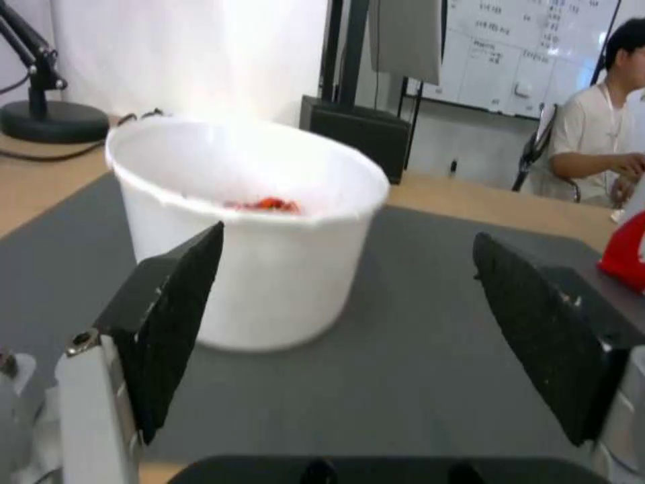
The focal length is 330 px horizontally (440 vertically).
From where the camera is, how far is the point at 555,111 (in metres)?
2.029

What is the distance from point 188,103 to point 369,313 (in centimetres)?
60.7

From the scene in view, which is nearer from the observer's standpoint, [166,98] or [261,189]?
[261,189]

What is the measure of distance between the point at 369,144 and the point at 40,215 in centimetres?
50.6

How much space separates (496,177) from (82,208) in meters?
3.484

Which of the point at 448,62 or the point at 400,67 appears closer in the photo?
the point at 400,67

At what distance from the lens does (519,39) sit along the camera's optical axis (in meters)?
2.662

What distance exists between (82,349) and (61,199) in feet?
1.328

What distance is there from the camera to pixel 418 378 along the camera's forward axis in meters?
0.262

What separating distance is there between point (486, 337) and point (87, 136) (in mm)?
633

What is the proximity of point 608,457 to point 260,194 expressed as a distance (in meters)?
0.359

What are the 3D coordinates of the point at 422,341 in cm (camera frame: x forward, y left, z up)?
(29.8, -9.4, -6.9)

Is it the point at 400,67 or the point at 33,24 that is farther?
the point at 400,67

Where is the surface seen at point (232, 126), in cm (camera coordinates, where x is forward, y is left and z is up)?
(38.2, 10.2, 10.1)

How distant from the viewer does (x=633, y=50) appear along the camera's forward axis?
1738 mm

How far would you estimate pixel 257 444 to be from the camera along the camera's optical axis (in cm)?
19.7

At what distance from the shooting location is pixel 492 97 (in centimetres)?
278.5

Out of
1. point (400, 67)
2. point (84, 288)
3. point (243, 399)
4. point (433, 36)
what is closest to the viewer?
point (243, 399)

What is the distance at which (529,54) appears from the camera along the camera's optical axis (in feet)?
8.874

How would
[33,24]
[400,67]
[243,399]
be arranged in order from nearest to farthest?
[243,399] → [33,24] → [400,67]

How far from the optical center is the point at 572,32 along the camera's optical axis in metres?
2.669

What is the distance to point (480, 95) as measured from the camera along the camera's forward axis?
2775 mm

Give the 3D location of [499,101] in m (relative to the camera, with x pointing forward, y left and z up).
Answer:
(2.795, -1.549, 0.908)
